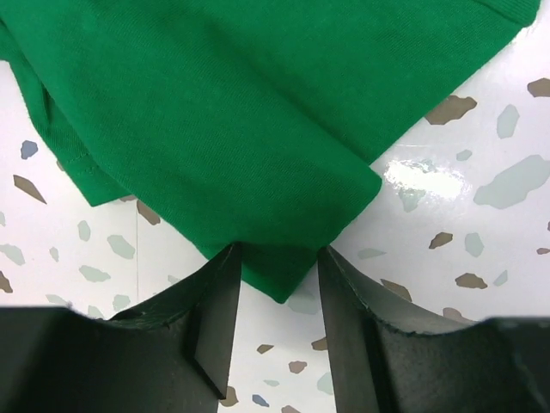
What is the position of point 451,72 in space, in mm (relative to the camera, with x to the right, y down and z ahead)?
(57, -47, 113)

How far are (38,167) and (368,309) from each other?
0.527ft

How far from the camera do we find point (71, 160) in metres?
0.143

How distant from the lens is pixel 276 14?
0.112m

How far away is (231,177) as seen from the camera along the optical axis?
13.1 cm

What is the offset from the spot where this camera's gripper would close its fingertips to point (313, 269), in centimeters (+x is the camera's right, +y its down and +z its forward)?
(1.6, 0.9, 0.7)

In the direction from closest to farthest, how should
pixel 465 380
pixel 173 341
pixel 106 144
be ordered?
1. pixel 465 380
2. pixel 173 341
3. pixel 106 144

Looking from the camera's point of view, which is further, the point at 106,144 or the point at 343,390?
the point at 106,144

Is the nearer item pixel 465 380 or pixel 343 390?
pixel 465 380

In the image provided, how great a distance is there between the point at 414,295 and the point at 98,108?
15.1cm

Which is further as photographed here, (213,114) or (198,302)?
(213,114)

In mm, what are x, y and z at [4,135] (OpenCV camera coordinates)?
(-126, -35, 152)

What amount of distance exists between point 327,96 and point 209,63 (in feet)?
0.141

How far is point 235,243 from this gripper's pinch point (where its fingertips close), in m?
0.020

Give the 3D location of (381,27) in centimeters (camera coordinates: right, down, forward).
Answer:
(3.2, -6.0, 10.9)

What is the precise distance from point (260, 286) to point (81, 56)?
114 millimetres

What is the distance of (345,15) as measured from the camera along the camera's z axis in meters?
0.110

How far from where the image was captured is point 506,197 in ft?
0.423

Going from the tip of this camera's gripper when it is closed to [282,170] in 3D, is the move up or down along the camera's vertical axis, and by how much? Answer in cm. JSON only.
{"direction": "up", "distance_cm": 3.3}

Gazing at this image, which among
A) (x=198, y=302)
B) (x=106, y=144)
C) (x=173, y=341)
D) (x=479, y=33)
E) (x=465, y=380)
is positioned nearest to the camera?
(x=465, y=380)

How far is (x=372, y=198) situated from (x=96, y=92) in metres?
0.110

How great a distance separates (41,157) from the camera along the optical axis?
0.154 meters

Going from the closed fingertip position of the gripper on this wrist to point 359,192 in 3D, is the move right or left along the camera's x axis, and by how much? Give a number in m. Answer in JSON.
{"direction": "right", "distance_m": 0.031}

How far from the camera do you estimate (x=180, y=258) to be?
164mm

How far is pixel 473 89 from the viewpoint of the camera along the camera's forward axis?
116 millimetres

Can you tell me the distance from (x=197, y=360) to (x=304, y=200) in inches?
2.97

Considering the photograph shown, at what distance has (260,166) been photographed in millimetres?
128
